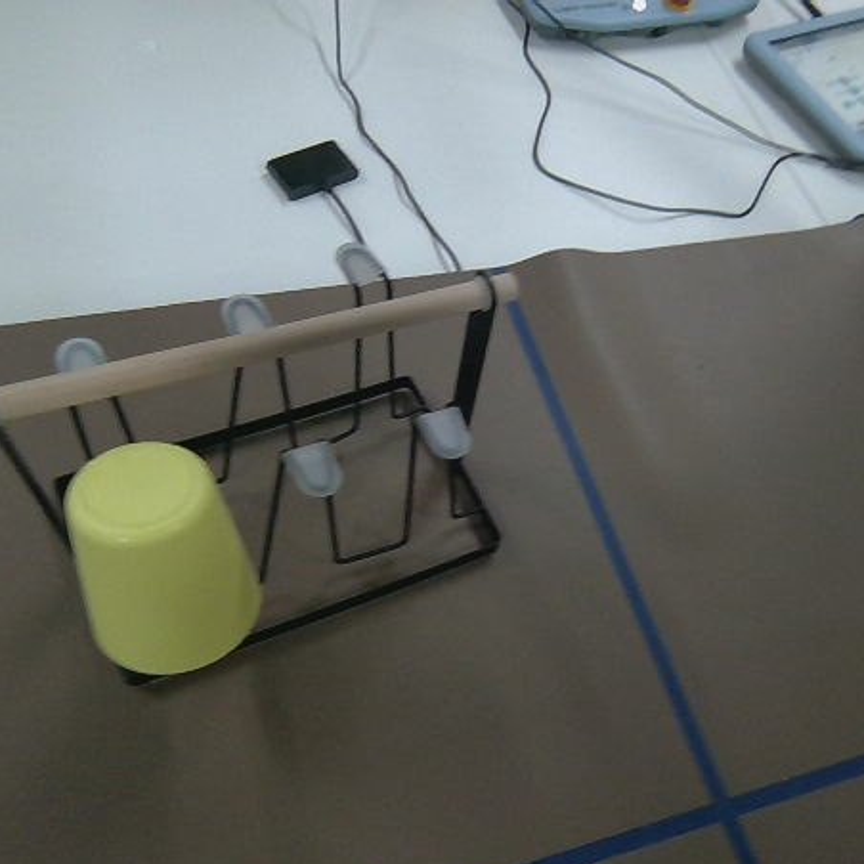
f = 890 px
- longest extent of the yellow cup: 0.105 meters.
